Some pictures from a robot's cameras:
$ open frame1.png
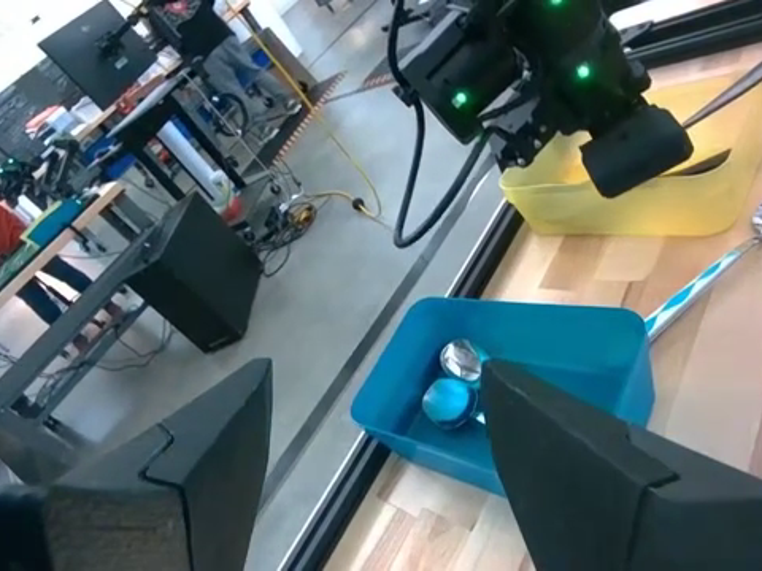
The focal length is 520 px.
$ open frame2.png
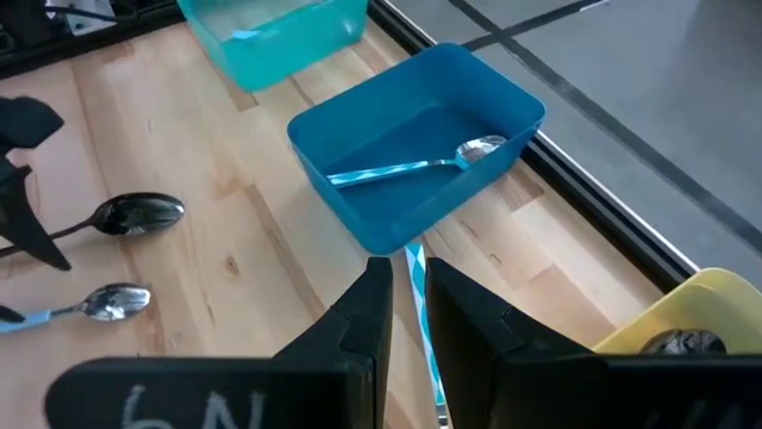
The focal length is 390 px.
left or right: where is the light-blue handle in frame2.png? Left.
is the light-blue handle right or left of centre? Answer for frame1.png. Right.
